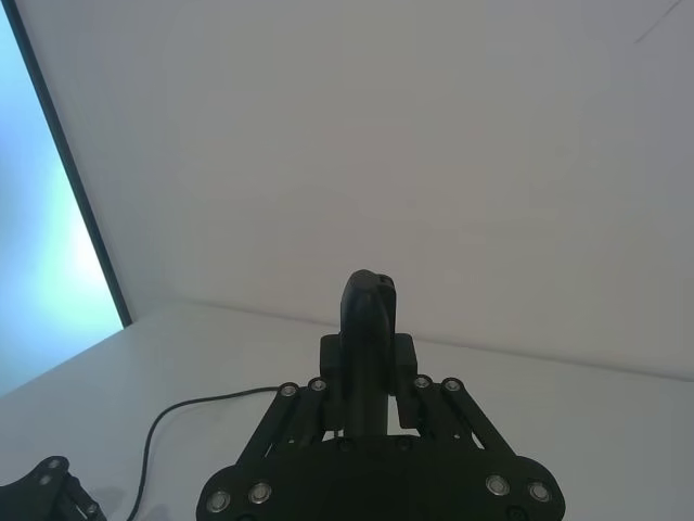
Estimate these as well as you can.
Find the real distance, not the image one, between point (x=143, y=115) and the wall at (x=412, y=142).
They're about 43.0 centimetres apart.

Looking at this photo, what's the depth of the wall at (x=412, y=142)?
Roughly 48.5 centimetres.

How do point (x=157, y=191) and point (x=513, y=128) compare, which is closer to the camera?
It looks like point (x=513, y=128) is nearer.

the depth at point (x=102, y=251)?
Around 85.3 centimetres.

Tell me how far into the scene point (x=156, y=291) sits, measured from the camera.
84.5 centimetres, roughly.

Please report the distance between the lens and point (x=673, y=143).
I'd estimate 38.0 centimetres.

Range to point (x=248, y=144)?
Approximately 58.8 centimetres.

Along the viewing direction, how far away is point (x=143, y=115)?
Estimated at 65.0 centimetres.

